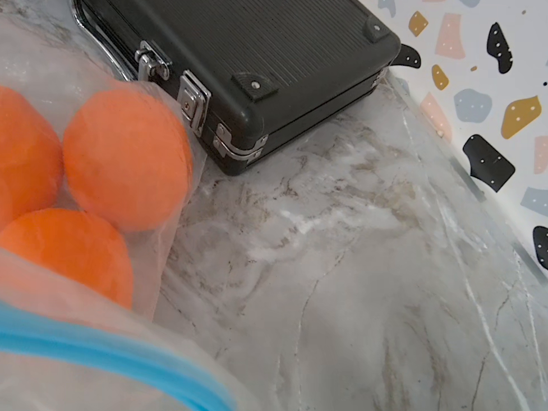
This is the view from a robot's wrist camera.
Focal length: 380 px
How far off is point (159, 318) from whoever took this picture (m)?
About 0.225 meters.
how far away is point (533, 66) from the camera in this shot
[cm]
37.5 centimeters, roughly.
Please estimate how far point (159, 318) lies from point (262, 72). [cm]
17.6 centimeters or so.
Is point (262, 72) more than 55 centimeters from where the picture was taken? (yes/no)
no
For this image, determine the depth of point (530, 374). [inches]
About 11.9 inches from the camera.
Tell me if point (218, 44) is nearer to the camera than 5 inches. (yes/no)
no
